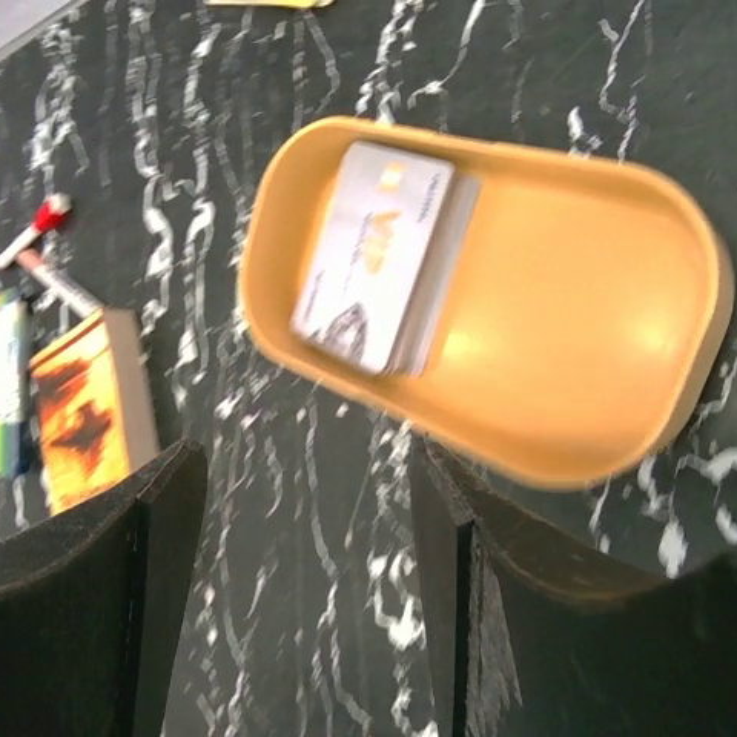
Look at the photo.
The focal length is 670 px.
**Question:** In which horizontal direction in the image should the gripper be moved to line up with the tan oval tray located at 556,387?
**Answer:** Right

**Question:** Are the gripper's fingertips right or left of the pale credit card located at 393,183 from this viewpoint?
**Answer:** Left

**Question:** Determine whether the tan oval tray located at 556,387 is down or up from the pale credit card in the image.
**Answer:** Down

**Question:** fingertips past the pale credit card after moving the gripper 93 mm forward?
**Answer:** No

